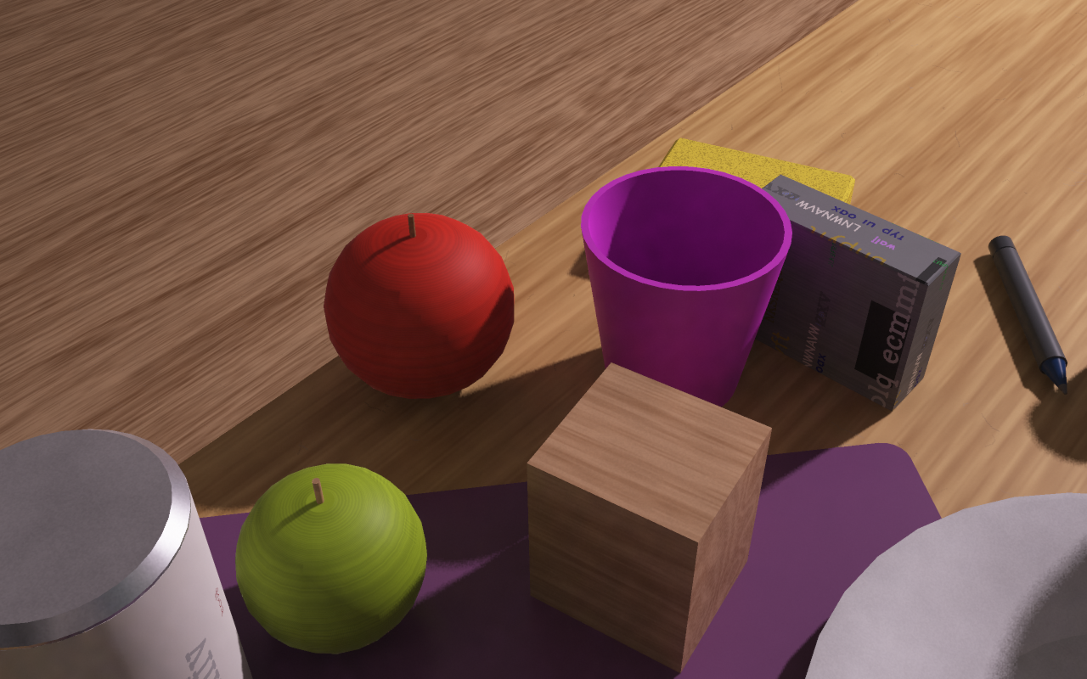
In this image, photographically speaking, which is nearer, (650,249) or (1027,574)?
(1027,574)

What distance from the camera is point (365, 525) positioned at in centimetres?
36.6

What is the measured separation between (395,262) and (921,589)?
232 mm

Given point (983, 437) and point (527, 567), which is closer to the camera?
point (527, 567)

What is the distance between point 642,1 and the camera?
8.003 ft

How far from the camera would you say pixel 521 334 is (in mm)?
524

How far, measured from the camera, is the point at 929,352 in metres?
0.486

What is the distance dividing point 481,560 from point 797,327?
0.583 feet

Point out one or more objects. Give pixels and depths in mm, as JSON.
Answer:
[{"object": "box", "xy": [856, 294], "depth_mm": 464}, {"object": "marker", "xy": [1029, 311], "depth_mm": 517}]

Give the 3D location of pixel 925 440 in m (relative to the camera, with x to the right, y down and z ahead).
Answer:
(0.161, 0.043, 0.472)

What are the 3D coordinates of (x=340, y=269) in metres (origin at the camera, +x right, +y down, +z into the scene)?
(-0.083, -0.029, 0.460)

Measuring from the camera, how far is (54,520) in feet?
0.985

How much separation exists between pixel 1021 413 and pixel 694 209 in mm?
166

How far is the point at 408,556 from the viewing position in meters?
0.374

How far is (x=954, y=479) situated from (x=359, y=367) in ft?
0.810

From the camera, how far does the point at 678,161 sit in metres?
0.573

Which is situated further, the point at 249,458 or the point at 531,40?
the point at 531,40

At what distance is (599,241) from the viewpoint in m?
0.471
